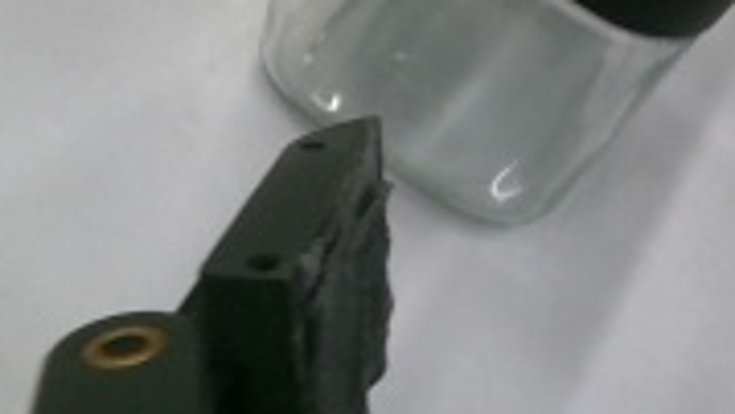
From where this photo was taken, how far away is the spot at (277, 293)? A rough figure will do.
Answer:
approximately 0.07 m
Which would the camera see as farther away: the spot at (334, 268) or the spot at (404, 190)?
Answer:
the spot at (404, 190)
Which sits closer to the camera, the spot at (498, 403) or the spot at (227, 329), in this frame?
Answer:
the spot at (227, 329)
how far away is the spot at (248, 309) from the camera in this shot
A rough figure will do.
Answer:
approximately 0.07 m
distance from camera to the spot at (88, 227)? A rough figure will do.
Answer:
approximately 0.17 m
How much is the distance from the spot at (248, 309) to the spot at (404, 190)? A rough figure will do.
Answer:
approximately 0.11 m
